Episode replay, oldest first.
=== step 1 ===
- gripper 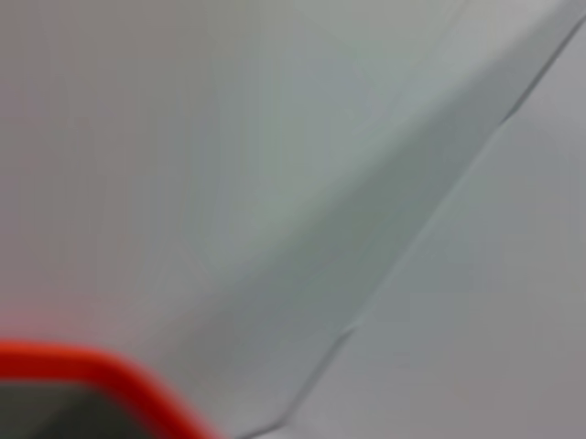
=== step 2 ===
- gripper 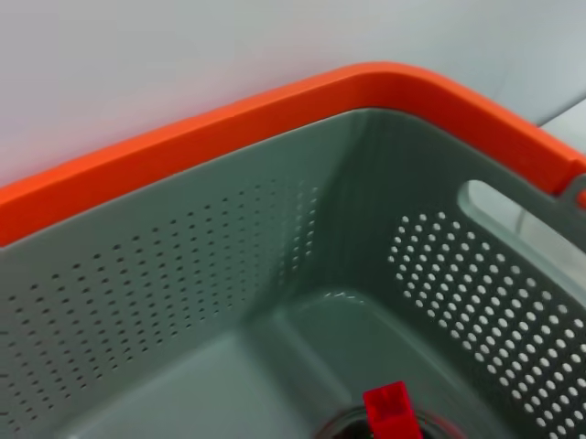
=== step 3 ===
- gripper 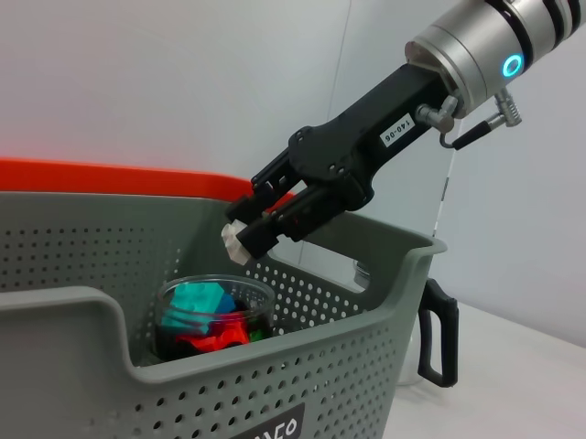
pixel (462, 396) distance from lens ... 60.6 centimeters
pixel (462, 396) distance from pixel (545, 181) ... 43.2 centimeters
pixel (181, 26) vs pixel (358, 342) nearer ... pixel (358, 342)
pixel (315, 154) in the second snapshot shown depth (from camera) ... 31.9 centimeters
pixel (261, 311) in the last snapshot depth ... 34.6 centimeters
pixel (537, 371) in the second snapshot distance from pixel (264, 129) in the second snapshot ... 20.9 centimeters
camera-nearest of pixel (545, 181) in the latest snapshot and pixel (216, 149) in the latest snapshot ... pixel (216, 149) in the latest snapshot
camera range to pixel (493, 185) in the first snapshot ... 82.3 centimeters
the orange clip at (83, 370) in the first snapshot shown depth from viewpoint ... 37.5 centimeters
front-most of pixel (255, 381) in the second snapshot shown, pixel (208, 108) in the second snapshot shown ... pixel (208, 108) in the second snapshot shown
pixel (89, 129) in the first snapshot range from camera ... 29.6 centimeters
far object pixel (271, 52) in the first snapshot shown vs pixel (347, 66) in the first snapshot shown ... pixel (347, 66) in the first snapshot shown
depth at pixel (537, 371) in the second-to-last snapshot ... 32.4 centimeters
